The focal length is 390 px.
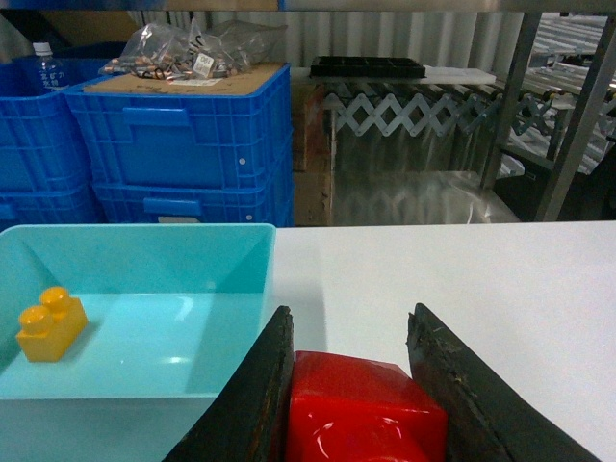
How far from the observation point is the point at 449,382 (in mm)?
73

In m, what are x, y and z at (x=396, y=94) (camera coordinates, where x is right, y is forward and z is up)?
(0.322, 1.486, 0.562)

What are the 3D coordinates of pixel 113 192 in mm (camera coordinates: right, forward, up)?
(-356, 691, 87)

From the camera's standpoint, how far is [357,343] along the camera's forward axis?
17.33 inches

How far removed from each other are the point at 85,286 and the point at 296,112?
0.69 meters

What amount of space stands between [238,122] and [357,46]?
5.182ft

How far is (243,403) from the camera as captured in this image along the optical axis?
0.220 ft

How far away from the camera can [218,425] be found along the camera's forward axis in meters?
0.06

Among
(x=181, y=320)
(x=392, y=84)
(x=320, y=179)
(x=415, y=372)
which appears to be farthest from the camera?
(x=392, y=84)

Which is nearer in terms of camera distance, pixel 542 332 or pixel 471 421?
pixel 471 421

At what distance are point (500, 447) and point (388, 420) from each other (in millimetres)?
21

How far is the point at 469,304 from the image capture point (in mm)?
504

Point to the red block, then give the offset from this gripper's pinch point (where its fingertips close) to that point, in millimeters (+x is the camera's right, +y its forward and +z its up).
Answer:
(361,409), offset (1, -26, -10)

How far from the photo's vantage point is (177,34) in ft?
2.59

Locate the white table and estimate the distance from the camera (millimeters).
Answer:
(462, 279), 548 millimeters

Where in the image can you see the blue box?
(193, 405)

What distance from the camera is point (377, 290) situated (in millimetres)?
524

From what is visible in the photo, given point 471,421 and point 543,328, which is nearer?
point 471,421

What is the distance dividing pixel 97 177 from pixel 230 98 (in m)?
0.29

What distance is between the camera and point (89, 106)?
617 mm
